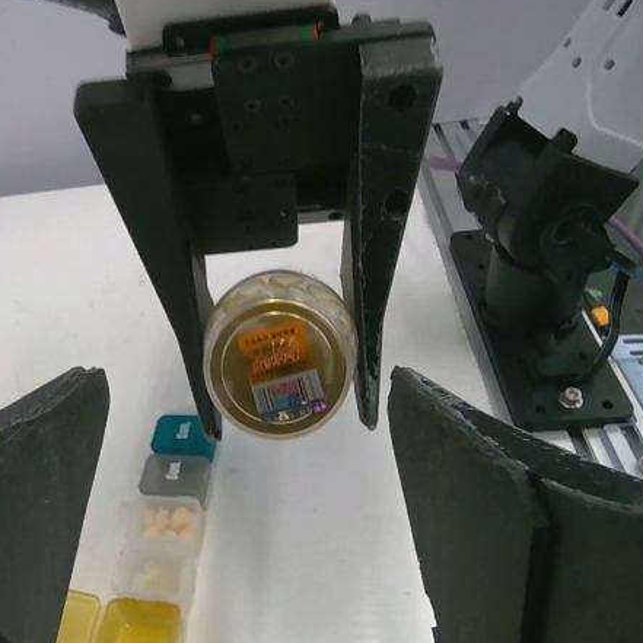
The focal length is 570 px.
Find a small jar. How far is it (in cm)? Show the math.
Location: (280, 333)
Endpoints: (280, 270), (280, 436)
Size in pixels = 436 − 270 = 166 px
True size ≈ 4.7 cm
Distance from the camera = focal length × true size ÷ size in pixels = 570 × 4.7 ÷ 166 = 16.1 cm
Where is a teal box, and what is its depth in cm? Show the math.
Location: (180, 435)
Endpoints: (182, 454), (188, 416)
Size in pixels = √((188 − 182)² + (454 − 416)²) = 38 px
True size ≈ 2.5 cm
Distance from the camera = focal length × true size ÷ size in pixels = 570 × 2.5 ÷ 38 = 37.5 cm
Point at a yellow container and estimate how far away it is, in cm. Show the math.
Location: (137, 629)
Endpoints: (101, 627), (180, 627)
Size in pixels = 180 − 101 = 79 px
True size ≈ 4.0 cm
Distance from the camera = focal length × true size ÷ size in pixels = 570 × 4.0 ÷ 79 = 28.9 cm
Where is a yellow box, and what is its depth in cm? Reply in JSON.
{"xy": [83, 607], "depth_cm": 29.2}
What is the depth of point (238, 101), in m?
0.166
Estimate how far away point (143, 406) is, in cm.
41.0
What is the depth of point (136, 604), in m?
0.292
